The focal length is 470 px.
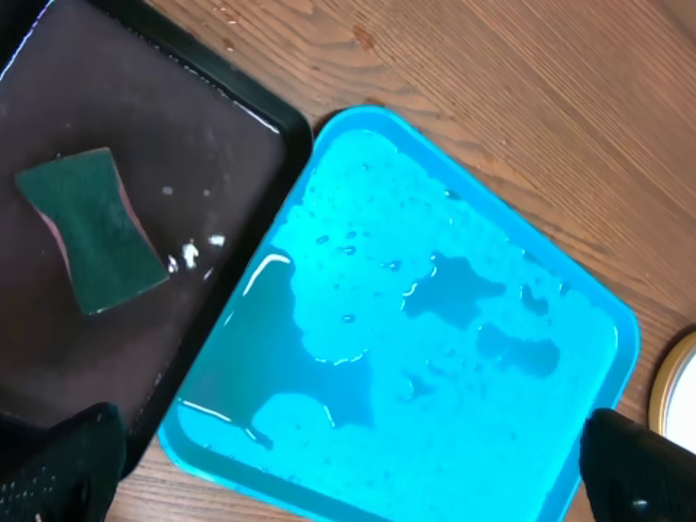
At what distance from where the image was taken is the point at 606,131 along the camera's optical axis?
47.3 centimetres

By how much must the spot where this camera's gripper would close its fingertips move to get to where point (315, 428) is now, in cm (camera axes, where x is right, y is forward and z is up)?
(-2.6, 28.1, -10.0)

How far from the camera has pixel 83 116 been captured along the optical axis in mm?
297

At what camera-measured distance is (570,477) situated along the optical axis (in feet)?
1.579

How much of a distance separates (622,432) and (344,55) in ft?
1.124

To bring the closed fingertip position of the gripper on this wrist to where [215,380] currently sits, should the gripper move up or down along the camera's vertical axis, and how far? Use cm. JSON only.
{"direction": "down", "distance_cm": 5.3}

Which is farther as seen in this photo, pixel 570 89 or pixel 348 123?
pixel 570 89

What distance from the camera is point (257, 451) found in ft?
1.182

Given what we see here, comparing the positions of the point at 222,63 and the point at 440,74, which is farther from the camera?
the point at 440,74

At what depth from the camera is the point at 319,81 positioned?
35.7 cm

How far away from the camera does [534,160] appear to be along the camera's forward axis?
44.1 cm

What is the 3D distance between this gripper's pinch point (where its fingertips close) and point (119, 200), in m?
0.245

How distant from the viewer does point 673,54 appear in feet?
1.645

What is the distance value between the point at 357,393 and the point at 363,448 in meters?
0.049

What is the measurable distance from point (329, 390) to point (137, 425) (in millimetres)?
142

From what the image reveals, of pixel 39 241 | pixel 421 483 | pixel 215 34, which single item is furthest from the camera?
pixel 421 483

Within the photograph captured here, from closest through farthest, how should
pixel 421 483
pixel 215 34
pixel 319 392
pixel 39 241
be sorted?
pixel 39 241 < pixel 215 34 < pixel 319 392 < pixel 421 483

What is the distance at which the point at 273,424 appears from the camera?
36.2 centimetres

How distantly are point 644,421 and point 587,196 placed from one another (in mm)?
274

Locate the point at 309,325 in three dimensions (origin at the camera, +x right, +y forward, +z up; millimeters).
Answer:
(-30, 366, -50)

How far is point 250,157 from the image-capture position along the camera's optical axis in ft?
1.107

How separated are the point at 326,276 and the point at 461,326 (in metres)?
0.137

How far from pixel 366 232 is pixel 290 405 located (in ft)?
0.484

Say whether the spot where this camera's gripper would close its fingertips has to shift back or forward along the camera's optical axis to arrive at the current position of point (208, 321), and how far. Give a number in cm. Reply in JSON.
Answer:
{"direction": "forward", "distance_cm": 22.8}

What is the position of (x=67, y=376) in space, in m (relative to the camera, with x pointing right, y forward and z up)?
(-0.183, 0.306, -0.075)

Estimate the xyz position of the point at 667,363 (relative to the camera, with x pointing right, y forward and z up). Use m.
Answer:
(0.362, 0.526, -0.116)

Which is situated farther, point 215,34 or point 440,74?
point 440,74
